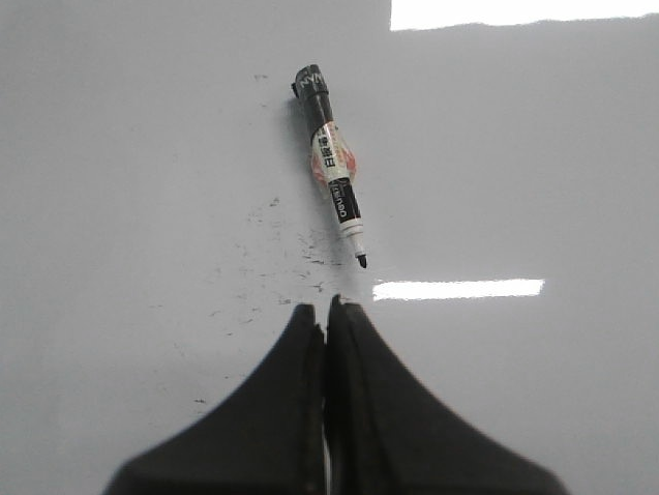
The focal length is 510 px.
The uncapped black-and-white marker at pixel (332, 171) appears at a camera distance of 0.321m.
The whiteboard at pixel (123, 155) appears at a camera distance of 0.354m.
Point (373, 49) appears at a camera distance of 0.358m.
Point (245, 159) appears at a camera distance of 0.351m.
